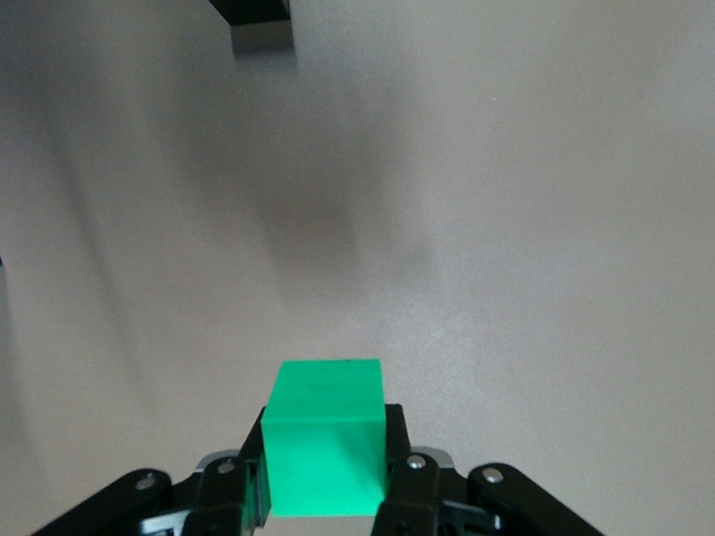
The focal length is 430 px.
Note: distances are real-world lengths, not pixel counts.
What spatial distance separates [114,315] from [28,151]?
4.40 inches

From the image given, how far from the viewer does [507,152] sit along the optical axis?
0.825 ft

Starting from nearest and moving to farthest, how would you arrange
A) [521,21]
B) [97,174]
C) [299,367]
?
1. [299,367]
2. [521,21]
3. [97,174]

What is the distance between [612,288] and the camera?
26.3 cm

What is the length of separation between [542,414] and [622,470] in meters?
0.069

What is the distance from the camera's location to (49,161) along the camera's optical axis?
0.858 ft

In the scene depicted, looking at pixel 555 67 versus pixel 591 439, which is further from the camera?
pixel 591 439

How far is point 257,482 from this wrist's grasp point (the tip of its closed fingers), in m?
0.045

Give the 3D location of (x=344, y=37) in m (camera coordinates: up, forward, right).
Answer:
(0.132, 0.243, -0.009)

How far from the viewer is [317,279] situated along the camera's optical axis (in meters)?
0.269

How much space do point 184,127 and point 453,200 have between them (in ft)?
0.541

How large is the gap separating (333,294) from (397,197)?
0.234 feet

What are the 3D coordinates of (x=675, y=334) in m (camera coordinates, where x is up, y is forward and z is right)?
(-0.040, 0.267, 0.197)

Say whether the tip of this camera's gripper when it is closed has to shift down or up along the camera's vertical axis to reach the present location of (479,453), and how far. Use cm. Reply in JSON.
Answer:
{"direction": "down", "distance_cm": 6.3}

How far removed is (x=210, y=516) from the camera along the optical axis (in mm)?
89

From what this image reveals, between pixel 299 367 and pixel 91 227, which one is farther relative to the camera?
pixel 91 227

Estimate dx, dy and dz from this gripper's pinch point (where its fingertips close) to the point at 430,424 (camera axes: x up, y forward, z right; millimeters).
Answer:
(-42, 119, 57)

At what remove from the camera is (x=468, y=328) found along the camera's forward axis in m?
0.271

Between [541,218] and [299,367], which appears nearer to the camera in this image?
[299,367]

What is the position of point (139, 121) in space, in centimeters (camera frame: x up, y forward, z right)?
(8.9, 25.5, -13.2)

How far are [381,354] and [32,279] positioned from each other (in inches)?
9.02

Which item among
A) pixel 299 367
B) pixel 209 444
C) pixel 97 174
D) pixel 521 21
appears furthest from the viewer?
pixel 209 444

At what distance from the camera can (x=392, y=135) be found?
252 mm

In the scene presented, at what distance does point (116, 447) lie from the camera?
0.966ft

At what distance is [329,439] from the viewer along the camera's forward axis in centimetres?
11.9

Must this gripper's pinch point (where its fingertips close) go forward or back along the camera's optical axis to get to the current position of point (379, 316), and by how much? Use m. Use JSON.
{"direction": "forward", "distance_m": 0.108}

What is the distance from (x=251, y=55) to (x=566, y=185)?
0.198 m
